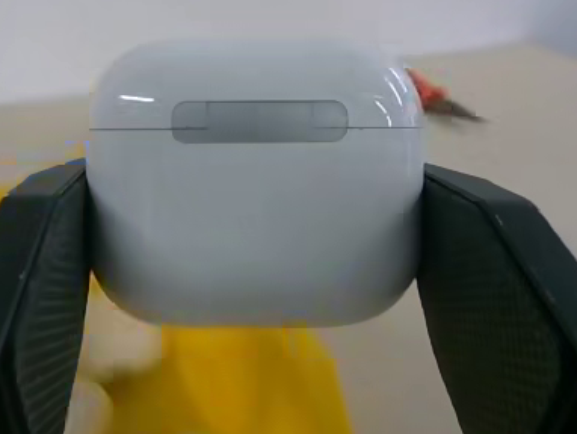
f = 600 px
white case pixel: (254,179)
